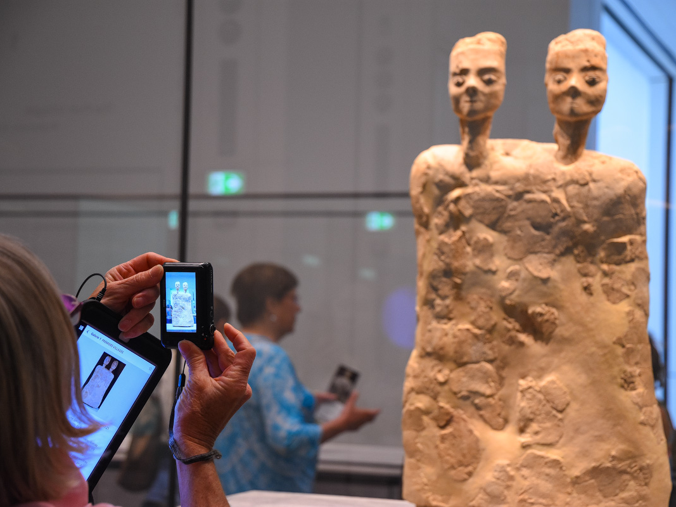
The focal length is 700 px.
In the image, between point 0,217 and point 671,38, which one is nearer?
point 671,38

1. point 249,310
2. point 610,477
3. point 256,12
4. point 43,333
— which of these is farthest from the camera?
point 256,12

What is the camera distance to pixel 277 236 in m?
3.61

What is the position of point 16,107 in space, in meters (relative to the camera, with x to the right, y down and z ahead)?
(-1.81, -0.82, 3.98)

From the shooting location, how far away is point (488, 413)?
215 centimetres

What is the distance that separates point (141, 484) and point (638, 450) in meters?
2.58

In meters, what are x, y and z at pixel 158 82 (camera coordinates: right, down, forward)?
(-0.96, -0.91, 3.74)

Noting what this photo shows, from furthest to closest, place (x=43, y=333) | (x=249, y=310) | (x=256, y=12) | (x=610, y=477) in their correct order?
(x=256, y=12)
(x=249, y=310)
(x=610, y=477)
(x=43, y=333)

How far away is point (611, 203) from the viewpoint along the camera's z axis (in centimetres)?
209

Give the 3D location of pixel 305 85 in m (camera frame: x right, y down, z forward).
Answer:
(-0.17, -0.85, 3.54)

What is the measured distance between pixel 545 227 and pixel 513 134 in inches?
47.2

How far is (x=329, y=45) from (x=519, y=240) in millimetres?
1799

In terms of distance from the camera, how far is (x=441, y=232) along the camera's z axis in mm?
2188

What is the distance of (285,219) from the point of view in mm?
3589

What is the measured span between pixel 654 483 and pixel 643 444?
123 millimetres

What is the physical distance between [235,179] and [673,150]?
2142 millimetres

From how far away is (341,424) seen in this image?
3.14 metres

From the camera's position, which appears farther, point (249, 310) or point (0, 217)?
point (0, 217)

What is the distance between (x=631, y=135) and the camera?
323 centimetres

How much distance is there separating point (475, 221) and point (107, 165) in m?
2.38

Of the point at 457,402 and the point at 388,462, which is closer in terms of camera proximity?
the point at 457,402

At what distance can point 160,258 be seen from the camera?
4.15 ft

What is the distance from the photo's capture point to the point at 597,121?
3.19m
